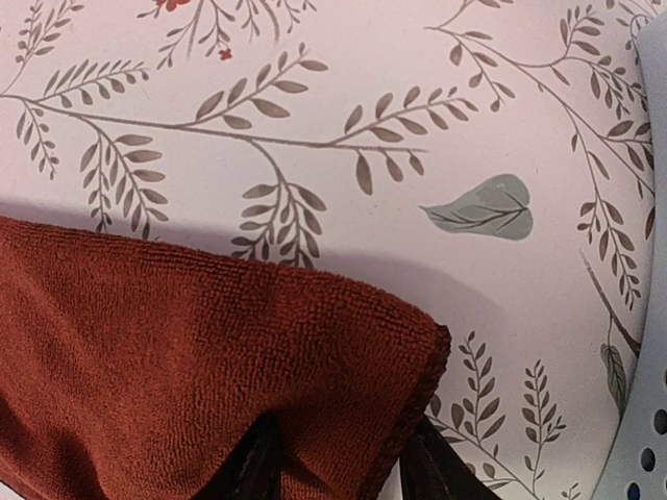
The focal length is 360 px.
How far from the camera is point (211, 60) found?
88 mm

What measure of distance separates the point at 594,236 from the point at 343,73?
0.09 meters

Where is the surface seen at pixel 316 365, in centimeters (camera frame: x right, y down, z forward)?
(-0.5, 2.9, 8.5)

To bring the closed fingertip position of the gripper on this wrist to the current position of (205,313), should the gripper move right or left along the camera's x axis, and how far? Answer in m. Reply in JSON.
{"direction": "left", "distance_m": 0.034}

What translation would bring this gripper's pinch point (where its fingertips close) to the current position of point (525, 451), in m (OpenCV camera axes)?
(0.063, 0.017, 0.001)

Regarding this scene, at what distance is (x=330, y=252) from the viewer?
0.09 m

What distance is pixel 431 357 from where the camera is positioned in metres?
0.08

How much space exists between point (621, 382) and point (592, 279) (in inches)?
1.78

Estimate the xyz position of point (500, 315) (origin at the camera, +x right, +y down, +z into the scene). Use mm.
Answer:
(47, 19, 91)

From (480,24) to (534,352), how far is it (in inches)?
3.91

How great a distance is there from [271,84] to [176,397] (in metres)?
0.09

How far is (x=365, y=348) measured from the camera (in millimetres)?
84

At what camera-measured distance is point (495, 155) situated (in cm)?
8.8

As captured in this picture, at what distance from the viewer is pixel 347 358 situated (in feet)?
0.28

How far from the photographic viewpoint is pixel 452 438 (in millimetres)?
95

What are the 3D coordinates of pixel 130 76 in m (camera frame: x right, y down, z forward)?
(-0.063, -0.053, 0.088)

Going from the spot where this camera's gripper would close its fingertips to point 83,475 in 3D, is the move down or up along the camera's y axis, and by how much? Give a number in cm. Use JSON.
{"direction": "down", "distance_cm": 3.6}

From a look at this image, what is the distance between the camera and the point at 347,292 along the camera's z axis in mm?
84

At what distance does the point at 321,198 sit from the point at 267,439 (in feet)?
0.21

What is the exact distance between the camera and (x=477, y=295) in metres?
0.09

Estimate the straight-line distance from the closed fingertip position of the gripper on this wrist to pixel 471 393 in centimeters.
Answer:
4.0

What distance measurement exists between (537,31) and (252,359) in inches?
5.01
